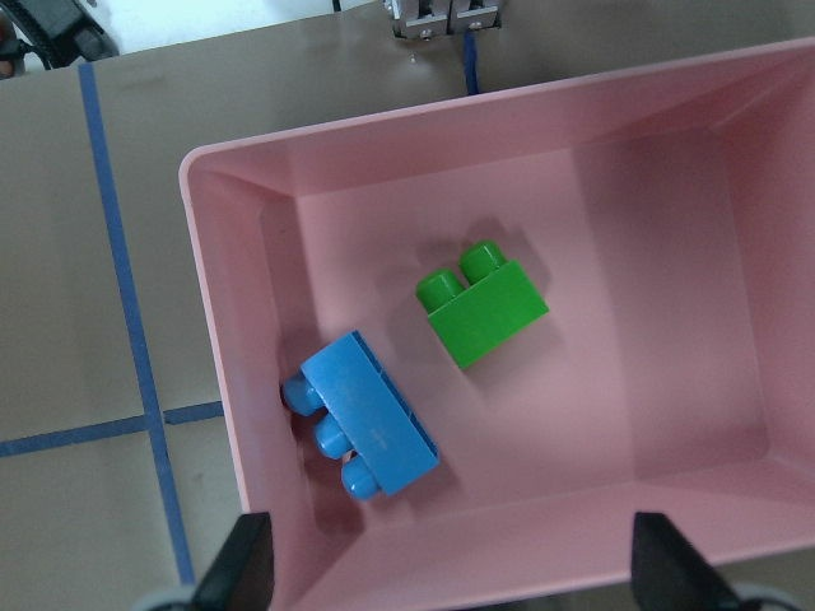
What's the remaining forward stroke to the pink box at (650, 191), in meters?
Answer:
Approximately 0.247 meters
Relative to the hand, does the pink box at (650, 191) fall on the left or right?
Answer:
Right
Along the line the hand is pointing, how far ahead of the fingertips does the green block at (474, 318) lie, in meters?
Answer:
Approximately 0.205 meters
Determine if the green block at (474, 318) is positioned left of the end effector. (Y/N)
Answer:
N
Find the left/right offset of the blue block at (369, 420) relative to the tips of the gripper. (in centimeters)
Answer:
Left: 3.9 centimeters
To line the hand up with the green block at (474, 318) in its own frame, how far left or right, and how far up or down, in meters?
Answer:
Right: 0.025 meters, up: 0.028 meters
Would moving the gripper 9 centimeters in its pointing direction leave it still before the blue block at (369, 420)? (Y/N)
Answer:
Y
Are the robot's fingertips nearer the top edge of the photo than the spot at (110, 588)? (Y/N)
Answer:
Y
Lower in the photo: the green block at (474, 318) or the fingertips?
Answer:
The fingertips
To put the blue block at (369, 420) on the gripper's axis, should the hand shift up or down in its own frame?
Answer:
Down
